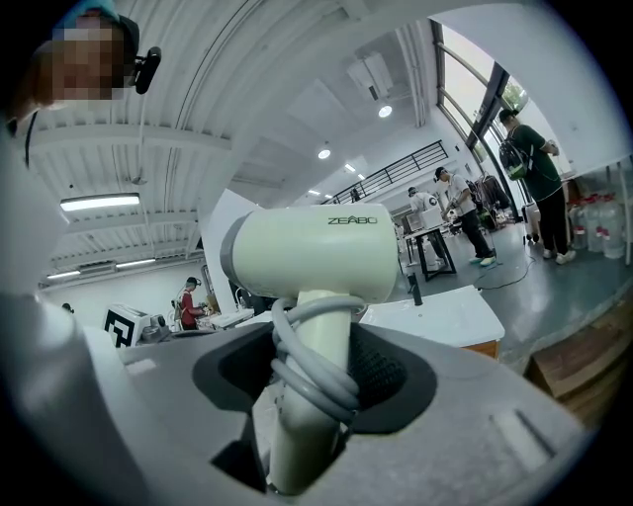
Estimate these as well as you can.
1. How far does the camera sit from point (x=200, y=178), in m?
1.823 metres or so.
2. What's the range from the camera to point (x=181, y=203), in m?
Maybe 2.103 metres.
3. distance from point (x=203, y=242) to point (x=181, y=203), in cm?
Close to 83.9 centimetres.
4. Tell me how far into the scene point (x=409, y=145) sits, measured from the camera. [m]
Point (x=409, y=145) sits about 4.722 metres away.
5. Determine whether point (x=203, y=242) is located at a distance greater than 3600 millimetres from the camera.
No.
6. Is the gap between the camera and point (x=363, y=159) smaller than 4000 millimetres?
No.
